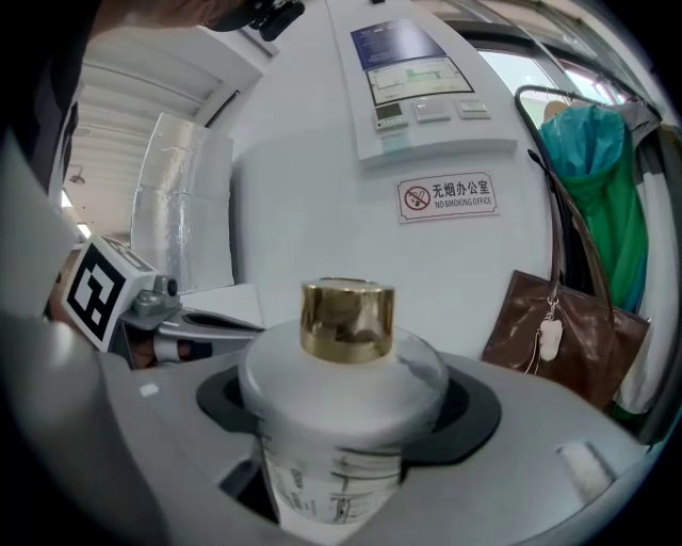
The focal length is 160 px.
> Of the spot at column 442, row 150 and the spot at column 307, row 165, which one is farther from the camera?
the spot at column 307, row 165
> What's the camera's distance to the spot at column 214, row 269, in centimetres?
49.9 centimeters
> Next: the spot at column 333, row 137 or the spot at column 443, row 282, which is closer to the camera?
the spot at column 443, row 282
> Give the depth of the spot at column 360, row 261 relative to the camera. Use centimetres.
43.0 centimeters
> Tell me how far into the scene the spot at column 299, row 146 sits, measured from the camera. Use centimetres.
48.2 centimeters
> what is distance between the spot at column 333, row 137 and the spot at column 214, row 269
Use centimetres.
61.4 centimeters
